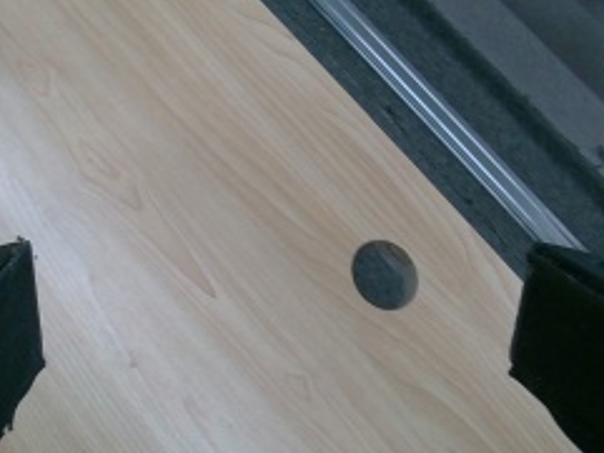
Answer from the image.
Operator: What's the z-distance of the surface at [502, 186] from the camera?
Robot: 4.3 ft.
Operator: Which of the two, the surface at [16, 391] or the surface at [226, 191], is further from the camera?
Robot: The surface at [226, 191].
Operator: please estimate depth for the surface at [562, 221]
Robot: 4.4 ft.
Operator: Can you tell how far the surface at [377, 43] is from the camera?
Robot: 4.4 ft.
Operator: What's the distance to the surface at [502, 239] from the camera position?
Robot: 4.1 ft.
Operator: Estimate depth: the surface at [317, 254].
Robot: 1.2 ft.
